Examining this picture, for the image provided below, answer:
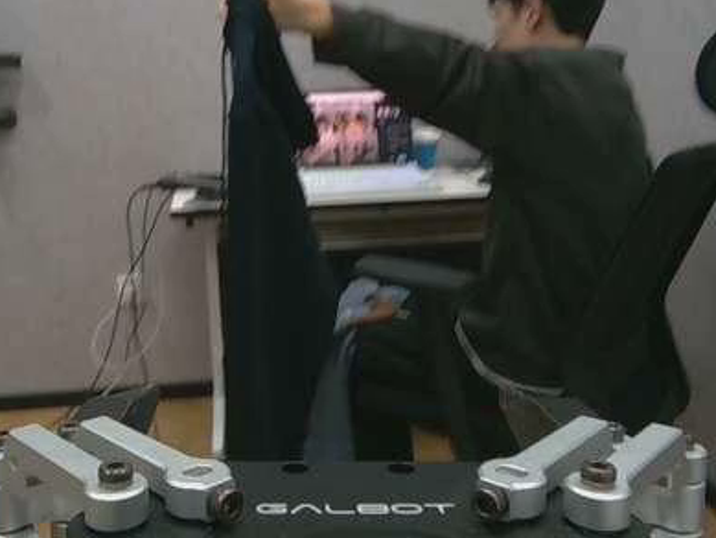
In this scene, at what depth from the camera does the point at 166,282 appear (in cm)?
222.8

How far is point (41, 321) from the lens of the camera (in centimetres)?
219.8

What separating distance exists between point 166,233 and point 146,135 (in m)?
0.304

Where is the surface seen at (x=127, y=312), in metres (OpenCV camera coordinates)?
(-0.731, 0.136, 2.238)

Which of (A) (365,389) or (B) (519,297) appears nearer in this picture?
(B) (519,297)

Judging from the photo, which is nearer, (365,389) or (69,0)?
(365,389)

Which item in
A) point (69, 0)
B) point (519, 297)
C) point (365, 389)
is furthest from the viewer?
point (69, 0)

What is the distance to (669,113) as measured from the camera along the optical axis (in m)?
1.851

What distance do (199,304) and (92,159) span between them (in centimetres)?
55.9

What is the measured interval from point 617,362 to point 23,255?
5.768 ft

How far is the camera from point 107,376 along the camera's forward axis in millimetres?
2278

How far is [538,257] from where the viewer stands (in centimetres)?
111.6

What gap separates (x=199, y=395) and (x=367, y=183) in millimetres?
957

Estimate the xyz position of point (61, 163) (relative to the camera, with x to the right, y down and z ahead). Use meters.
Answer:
(-0.893, -0.319, 2.082)

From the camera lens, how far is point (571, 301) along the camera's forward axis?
1.123 metres

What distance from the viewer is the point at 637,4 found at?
193.3 cm

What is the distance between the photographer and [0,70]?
197.8cm

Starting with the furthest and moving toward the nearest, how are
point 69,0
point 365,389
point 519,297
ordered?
1. point 69,0
2. point 365,389
3. point 519,297

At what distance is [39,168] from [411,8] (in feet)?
3.990

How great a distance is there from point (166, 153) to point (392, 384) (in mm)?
1109

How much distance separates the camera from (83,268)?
85.84 inches

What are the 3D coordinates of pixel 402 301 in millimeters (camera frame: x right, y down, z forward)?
(91, 67, 1563)

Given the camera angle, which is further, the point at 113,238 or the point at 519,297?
the point at 113,238
